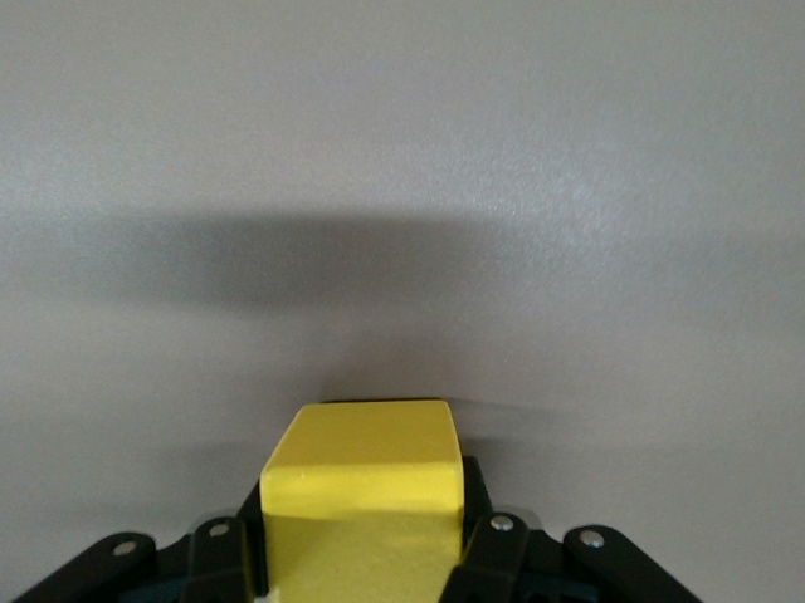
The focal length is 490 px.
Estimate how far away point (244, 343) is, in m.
0.163
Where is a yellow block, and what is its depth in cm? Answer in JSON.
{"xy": [361, 480], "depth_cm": 11.6}
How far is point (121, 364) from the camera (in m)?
0.166
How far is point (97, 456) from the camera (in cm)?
17.1
